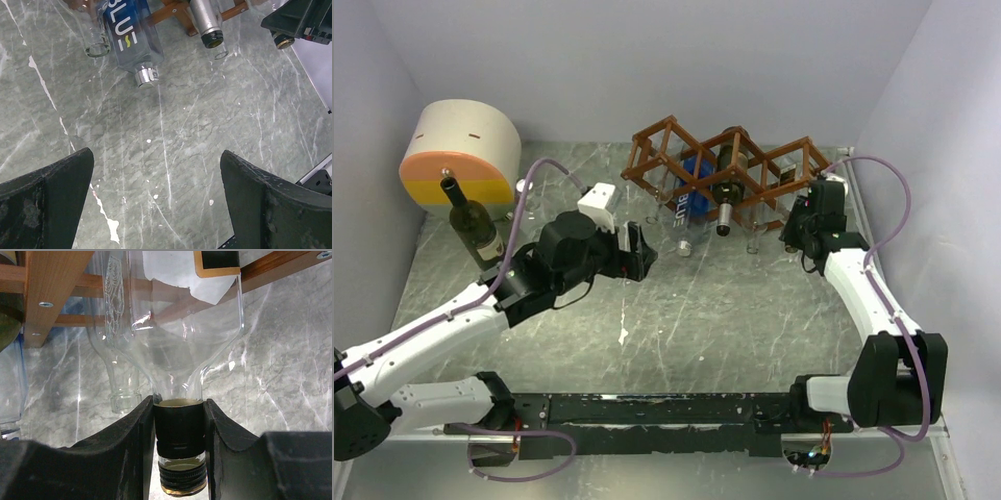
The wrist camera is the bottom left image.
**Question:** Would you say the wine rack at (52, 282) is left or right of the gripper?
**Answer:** left

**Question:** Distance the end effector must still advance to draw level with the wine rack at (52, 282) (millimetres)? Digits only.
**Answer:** 22

